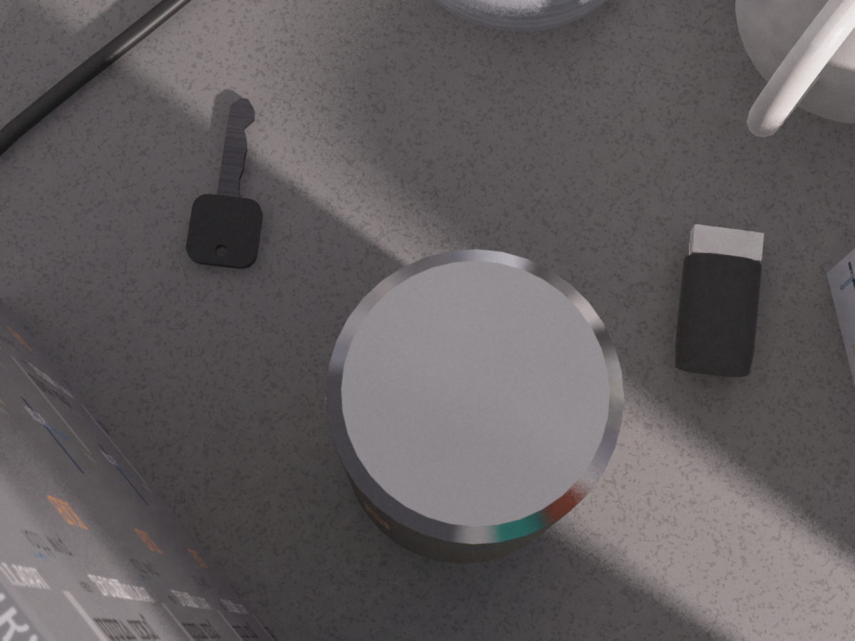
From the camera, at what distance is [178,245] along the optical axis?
0.49 meters

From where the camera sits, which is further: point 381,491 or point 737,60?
point 737,60

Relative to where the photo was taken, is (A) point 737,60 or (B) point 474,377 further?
(A) point 737,60

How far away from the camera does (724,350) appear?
1.541ft

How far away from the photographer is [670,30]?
510 mm

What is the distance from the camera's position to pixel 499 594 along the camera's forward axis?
472 millimetres

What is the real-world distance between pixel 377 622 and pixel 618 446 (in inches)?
3.68

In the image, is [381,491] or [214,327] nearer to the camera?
[381,491]

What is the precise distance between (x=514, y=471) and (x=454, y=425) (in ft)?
0.06

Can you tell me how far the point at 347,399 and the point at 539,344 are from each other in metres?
0.05

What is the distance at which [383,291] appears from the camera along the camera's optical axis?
1.246 ft

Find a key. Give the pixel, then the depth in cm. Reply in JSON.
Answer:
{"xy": [227, 206], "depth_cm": 49.3}

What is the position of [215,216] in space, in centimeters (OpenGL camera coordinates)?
(-6.9, 3.4, -49.2)

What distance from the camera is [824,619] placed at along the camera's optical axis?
18.56 inches

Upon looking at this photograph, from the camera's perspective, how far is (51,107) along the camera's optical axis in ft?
1.64

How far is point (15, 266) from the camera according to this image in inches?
19.37

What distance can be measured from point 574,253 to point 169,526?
0.525 feet

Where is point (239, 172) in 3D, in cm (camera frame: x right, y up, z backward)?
(-6.1, 4.8, -49.6)
